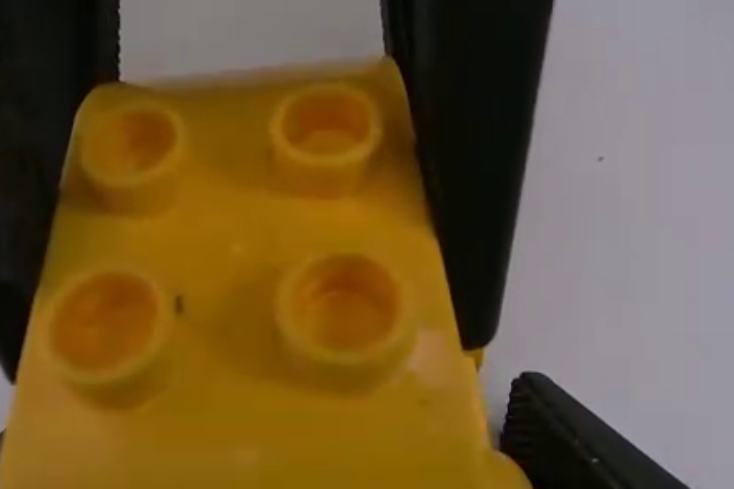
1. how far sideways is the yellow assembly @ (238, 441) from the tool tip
5mm left
